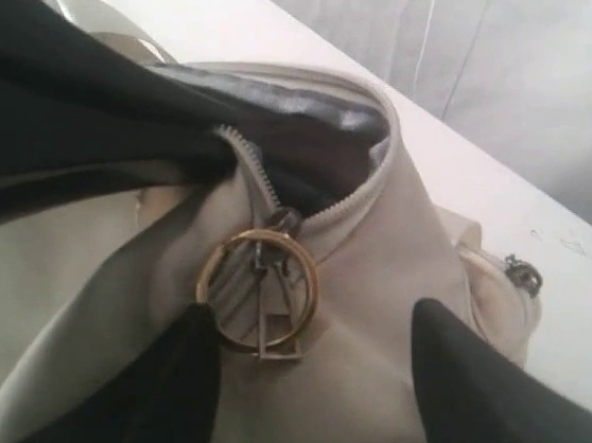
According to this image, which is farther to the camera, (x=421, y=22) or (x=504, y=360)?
(x=421, y=22)

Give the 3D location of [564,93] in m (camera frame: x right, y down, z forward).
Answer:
(0.226, -0.107, 0.435)

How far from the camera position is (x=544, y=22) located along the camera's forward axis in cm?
41.9

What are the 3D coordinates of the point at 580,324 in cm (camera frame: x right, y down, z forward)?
(19.5, 7.1, 36.0)

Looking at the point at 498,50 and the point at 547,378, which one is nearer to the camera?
the point at 547,378

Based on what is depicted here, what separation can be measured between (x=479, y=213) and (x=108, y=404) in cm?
37.5

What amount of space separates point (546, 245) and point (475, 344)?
342mm

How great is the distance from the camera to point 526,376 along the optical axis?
0.082 m

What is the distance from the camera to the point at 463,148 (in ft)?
1.480

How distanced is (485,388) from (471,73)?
477 mm

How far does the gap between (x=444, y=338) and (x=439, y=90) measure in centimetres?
49.4

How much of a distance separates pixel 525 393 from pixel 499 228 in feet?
1.144

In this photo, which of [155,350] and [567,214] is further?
[567,214]

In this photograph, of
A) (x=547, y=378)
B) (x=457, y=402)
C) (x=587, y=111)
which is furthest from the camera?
(x=587, y=111)

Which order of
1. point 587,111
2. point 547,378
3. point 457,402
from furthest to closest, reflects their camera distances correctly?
point 587,111 > point 547,378 > point 457,402

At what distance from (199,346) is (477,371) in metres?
0.052

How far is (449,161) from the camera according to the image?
17.40 inches

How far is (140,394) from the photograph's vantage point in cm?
8.2

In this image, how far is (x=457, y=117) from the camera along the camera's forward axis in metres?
0.543

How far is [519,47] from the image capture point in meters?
0.449

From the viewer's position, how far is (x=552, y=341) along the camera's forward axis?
1.156 feet

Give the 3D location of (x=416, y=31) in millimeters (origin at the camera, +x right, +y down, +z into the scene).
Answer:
(124, -196, 531)

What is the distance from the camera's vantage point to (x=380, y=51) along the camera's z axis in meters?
0.589
